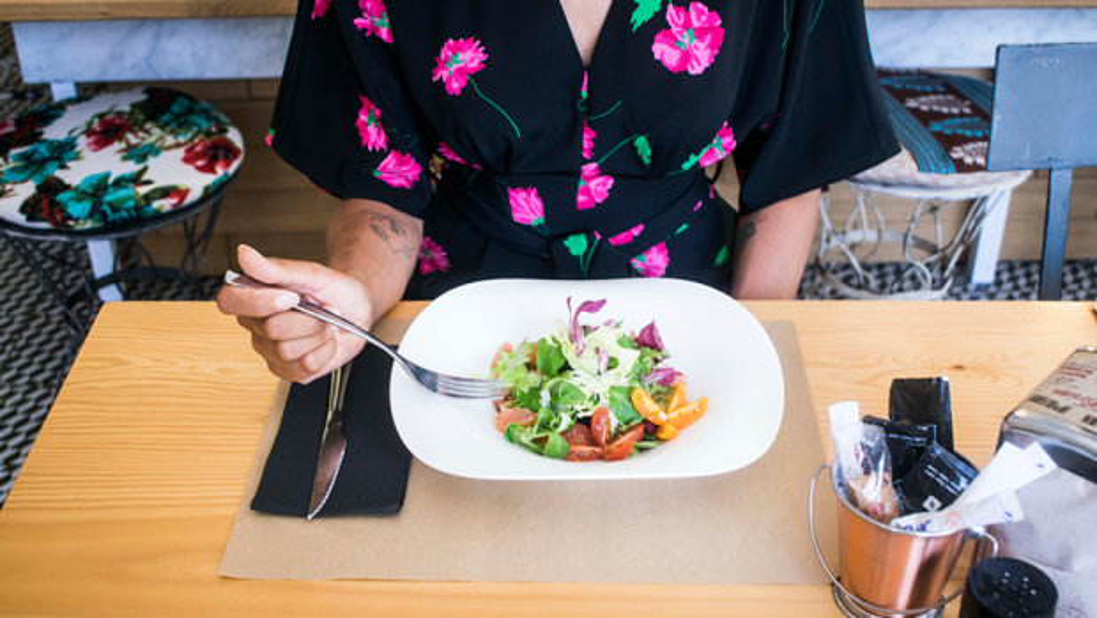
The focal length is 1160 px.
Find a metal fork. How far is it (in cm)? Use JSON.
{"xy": [409, 367], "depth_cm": 80.7}
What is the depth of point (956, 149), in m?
1.400
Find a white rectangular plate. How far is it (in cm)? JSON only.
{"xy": [535, 314], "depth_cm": 88.7}
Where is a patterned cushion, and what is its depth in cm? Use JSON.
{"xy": [936, 131], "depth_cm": 143.2}
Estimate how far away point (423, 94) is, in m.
0.983
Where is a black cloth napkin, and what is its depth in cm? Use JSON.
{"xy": [360, 459], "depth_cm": 78.5}
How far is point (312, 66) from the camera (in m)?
1.012
